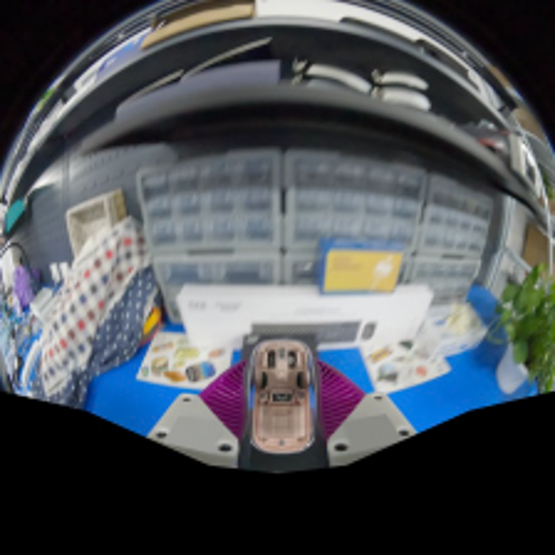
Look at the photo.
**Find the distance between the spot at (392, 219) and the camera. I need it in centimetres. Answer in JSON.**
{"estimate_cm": 37.4}

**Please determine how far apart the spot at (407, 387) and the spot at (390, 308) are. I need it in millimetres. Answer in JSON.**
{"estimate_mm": 175}

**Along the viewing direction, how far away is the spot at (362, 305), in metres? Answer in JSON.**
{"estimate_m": 0.392}

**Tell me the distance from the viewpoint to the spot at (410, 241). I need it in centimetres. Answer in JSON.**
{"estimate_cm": 39.5}

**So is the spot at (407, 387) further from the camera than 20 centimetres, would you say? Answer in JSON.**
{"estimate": true}

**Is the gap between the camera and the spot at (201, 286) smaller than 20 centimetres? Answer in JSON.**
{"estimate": false}

